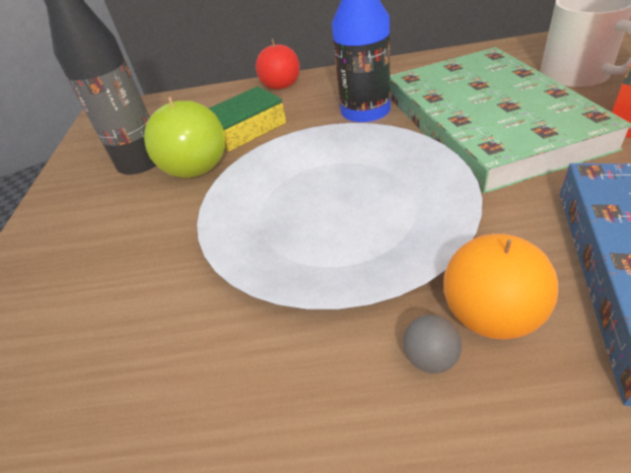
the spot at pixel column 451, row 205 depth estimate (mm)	384
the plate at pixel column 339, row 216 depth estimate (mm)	407
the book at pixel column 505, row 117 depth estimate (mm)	445
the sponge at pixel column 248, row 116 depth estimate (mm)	511
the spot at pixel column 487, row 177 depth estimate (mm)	397
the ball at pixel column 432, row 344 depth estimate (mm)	267
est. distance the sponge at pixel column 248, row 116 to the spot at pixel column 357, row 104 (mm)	127
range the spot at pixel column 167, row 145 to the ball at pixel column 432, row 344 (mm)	319
